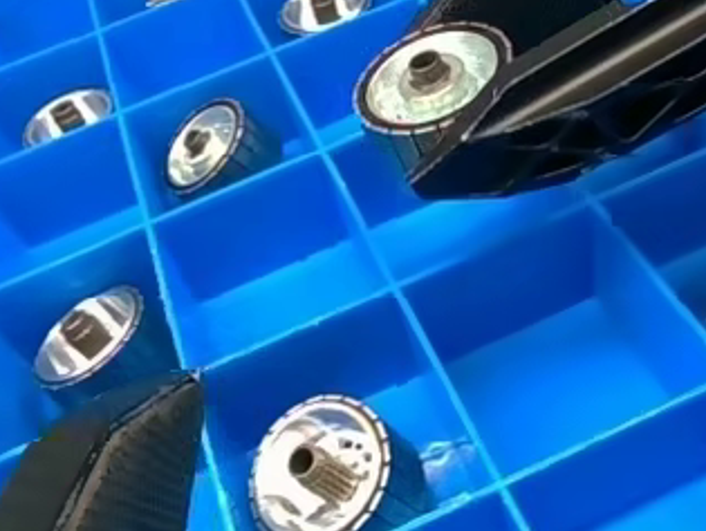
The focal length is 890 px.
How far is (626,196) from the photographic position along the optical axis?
0.214 meters

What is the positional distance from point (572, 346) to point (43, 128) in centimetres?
18.7

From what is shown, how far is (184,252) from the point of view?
25.0cm

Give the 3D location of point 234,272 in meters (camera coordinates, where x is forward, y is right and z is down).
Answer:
(0.261, -0.035, 0.002)

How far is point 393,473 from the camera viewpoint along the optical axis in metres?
0.191

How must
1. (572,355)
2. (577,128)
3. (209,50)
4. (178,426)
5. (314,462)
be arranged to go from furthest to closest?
(209,50) → (572,355) → (314,462) → (577,128) → (178,426)

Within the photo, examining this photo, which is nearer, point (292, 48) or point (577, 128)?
point (577, 128)

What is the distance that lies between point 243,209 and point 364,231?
0.038 m

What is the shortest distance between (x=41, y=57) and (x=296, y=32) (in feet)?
0.287

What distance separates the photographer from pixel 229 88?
0.282 m

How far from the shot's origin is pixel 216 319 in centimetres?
25.8

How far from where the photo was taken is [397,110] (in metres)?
0.183

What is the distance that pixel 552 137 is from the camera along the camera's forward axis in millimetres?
165

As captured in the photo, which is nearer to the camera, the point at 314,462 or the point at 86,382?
the point at 314,462

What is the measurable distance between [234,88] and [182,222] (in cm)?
5.8

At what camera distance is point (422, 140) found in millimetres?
176

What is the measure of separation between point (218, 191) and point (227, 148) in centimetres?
2.5

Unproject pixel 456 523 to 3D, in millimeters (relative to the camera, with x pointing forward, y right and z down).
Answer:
(175, 21, 52)

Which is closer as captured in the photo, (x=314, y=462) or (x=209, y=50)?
(x=314, y=462)

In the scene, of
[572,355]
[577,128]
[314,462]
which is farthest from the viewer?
[572,355]

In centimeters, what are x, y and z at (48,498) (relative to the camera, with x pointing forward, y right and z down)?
(7.4, -2.5, 1.9)

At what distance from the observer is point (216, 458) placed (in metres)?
0.197

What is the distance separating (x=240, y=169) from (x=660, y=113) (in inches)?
5.52
